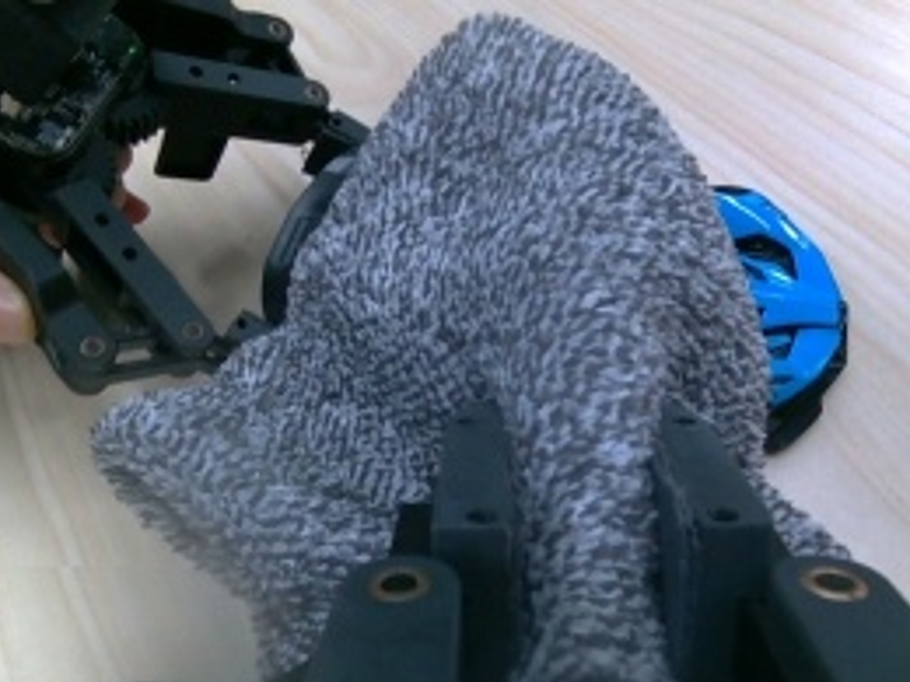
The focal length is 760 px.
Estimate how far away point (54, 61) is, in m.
0.16
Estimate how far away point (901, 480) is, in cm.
18.1
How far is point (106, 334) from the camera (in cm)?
17.1
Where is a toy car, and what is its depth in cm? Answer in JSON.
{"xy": [789, 278], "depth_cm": 19.3}
